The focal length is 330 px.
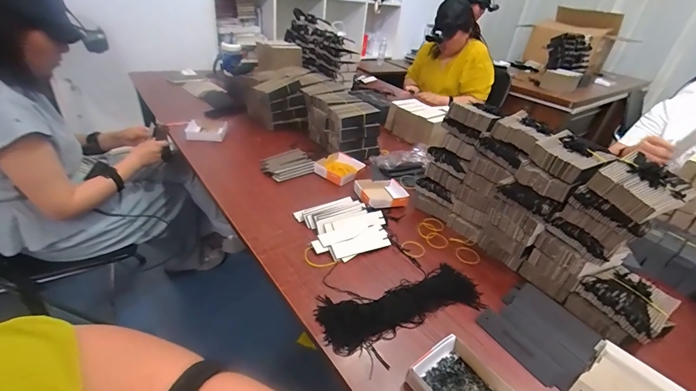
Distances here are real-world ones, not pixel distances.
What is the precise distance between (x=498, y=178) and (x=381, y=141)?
603 mm

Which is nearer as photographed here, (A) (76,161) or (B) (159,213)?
(A) (76,161)

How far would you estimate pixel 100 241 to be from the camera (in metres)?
0.892

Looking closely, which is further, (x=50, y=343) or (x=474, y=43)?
(x=474, y=43)

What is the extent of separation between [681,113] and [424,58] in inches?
45.22

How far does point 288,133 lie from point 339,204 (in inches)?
17.38

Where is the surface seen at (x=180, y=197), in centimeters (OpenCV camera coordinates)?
(-55.2, 0.6, 108.9)

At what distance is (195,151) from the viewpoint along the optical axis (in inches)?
36.83

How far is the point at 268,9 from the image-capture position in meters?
2.383

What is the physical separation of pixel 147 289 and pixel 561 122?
2.363 meters

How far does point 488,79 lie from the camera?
67.62 inches

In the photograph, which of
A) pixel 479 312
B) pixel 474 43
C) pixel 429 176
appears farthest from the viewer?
pixel 474 43

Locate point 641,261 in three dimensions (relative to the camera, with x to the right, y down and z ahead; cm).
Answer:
(64.6, 14.5, 72.7)

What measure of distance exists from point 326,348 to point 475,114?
0.538 meters

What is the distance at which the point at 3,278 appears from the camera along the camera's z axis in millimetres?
763

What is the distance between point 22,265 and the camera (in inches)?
32.32

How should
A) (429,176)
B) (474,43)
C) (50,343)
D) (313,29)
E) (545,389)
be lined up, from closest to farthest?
(50,343) < (545,389) < (429,176) < (313,29) < (474,43)

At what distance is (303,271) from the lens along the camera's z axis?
604 mm

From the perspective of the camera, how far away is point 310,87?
45.29 inches

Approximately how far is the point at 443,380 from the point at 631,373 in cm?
27.7

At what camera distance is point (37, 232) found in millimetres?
772

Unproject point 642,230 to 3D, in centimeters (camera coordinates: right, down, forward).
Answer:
(44.7, 5.3, 50.2)
